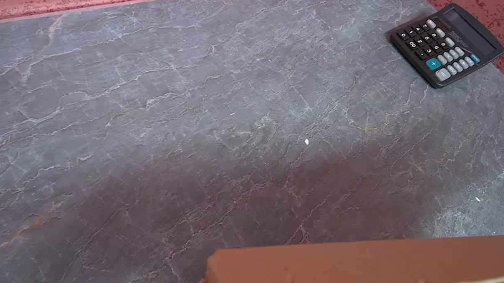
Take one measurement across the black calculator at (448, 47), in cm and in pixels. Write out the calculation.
Real size ≈ 12.2 cm
Endpoints: (430, 15), (465, 76)
Apparent size = sqrt((465 - 430)^2 + (76 - 15)^2) = 70 px
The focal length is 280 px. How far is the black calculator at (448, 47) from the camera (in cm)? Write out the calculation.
Depth = focal length * real size / apparent size = 280 * 12.2 / 70 = 48.8 cm
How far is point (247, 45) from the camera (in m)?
0.41
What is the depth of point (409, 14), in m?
0.54
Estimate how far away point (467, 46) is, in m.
0.47
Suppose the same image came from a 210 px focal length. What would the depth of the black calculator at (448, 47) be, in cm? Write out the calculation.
Depth = focal length * real size / apparent size = 210 * 12.2 / 70 = 36.6 cm
